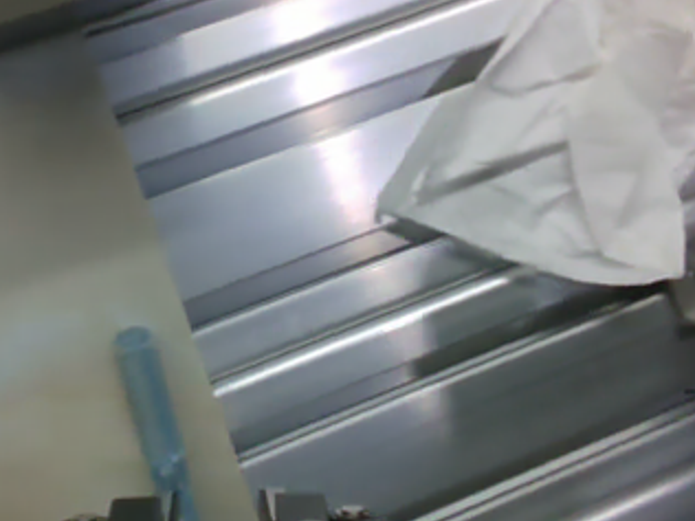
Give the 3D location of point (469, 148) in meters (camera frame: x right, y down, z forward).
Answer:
(0.035, -0.032, 0.292)

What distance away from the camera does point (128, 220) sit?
10.52 inches

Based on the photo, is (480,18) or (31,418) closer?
(31,418)

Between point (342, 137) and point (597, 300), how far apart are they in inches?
3.68

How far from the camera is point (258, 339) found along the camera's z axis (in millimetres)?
283

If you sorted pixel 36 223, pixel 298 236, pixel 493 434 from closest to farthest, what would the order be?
1. pixel 36 223
2. pixel 298 236
3. pixel 493 434

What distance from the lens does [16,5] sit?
7.96 inches

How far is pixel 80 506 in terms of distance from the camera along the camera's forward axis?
268mm

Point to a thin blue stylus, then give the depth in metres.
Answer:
(152, 425), 0.267 metres

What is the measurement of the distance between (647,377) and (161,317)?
5.95 inches

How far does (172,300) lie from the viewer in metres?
0.27

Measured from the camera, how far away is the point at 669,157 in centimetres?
29.9

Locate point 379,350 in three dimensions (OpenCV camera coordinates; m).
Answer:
(0.009, 0.026, 0.293)

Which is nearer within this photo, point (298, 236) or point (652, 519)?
point (298, 236)

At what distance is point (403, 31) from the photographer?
0.29 metres

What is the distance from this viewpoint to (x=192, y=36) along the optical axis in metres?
0.27

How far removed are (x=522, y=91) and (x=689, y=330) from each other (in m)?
0.09

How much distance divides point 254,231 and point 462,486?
9.9 cm
